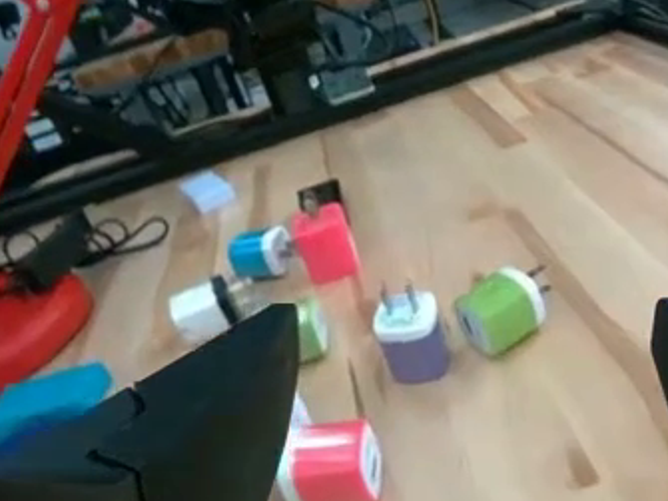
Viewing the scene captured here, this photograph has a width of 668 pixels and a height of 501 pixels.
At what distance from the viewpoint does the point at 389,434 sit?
11.77 inches

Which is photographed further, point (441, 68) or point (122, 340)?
point (441, 68)

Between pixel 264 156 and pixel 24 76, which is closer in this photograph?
pixel 24 76

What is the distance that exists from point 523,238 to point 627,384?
0.139 m

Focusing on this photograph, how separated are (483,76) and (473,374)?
17.71 inches

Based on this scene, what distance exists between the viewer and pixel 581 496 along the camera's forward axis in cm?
23.6

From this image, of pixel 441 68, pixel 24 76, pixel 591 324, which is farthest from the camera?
pixel 441 68

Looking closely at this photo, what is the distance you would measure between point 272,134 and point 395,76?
149mm

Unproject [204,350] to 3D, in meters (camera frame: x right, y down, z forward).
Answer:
(-0.017, 0.013, 0.091)

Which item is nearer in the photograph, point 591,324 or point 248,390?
point 248,390

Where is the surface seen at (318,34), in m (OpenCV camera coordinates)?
(-0.015, -0.219, 0.666)

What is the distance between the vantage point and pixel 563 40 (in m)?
0.669

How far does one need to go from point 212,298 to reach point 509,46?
1.484 feet

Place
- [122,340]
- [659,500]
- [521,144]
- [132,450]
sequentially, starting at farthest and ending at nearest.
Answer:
[521,144] > [122,340] > [659,500] > [132,450]

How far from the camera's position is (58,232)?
522 millimetres

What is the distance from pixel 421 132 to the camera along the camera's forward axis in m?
0.600

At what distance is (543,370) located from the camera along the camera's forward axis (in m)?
0.296

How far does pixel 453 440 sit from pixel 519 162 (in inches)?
10.40

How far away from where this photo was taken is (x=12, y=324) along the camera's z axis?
0.472m

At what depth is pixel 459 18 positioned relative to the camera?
334.5 centimetres

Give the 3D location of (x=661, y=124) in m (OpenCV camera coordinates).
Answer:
(0.244, -0.094, 0.454)

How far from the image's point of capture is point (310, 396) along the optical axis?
343 mm
